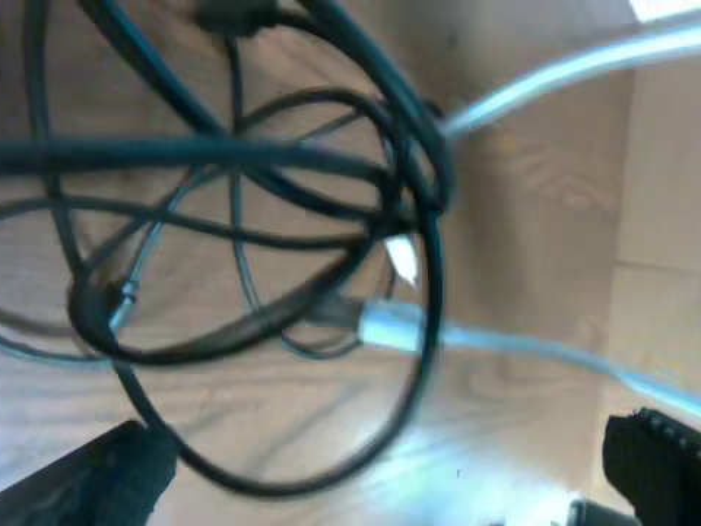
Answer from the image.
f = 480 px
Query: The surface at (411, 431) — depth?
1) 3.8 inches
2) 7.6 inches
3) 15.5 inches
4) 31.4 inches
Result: 3
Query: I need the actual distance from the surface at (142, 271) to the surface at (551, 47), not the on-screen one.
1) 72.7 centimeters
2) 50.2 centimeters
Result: 2
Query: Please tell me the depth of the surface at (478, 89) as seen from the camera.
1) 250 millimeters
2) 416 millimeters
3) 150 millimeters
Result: 2
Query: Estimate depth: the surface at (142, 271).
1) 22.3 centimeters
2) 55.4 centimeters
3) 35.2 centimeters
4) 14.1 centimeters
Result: 1
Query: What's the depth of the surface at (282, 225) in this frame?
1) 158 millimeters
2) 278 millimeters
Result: 2
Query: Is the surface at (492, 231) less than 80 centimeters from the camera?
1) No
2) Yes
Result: 2
